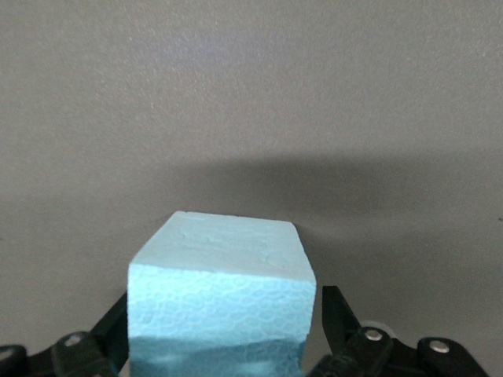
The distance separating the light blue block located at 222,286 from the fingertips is 0.07 m.
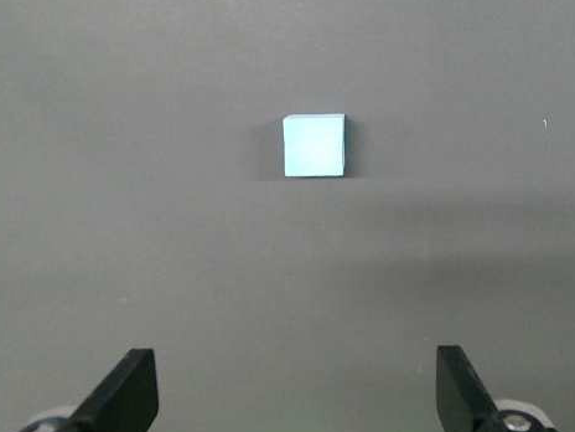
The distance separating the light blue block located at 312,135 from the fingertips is 0.35 m.
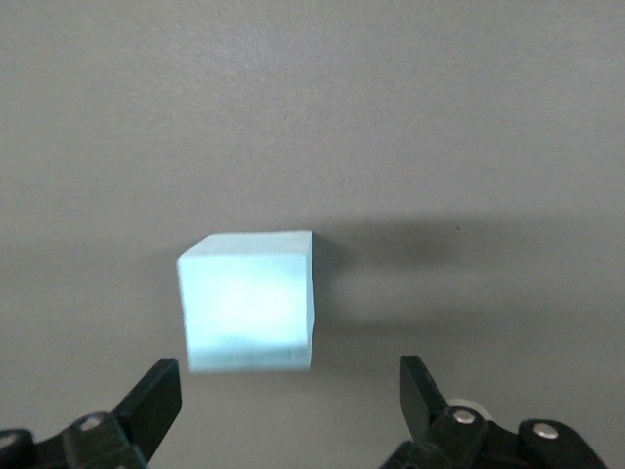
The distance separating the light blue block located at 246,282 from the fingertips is 0.05 m.
